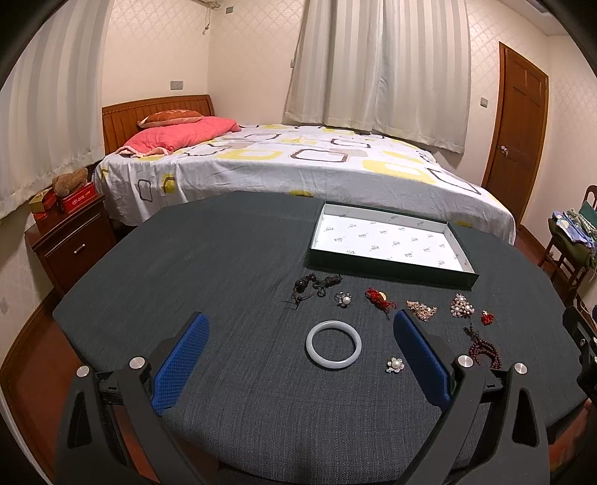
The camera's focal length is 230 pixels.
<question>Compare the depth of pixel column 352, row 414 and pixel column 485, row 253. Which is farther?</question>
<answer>Pixel column 485, row 253</answer>
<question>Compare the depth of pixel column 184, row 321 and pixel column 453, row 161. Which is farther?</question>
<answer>Pixel column 453, row 161</answer>
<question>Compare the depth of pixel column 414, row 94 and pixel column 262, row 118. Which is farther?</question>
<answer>Pixel column 262, row 118</answer>
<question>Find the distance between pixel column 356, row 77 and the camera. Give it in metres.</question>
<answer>1.49 m</answer>
